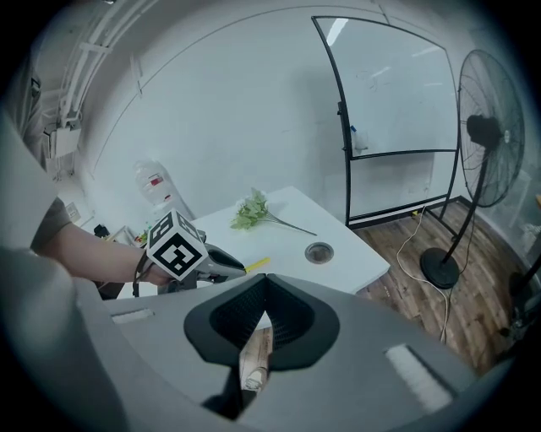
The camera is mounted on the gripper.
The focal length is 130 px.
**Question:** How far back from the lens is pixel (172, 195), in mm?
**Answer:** Pixel (172, 195) is at a depth of 1178 mm.

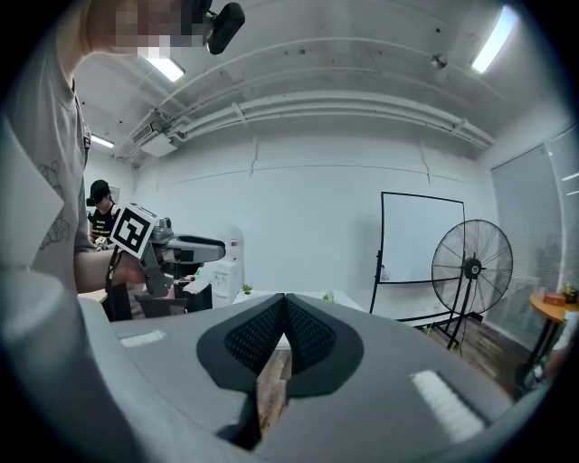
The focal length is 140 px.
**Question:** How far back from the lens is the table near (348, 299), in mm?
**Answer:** The table near (348, 299) is at a depth of 949 mm.

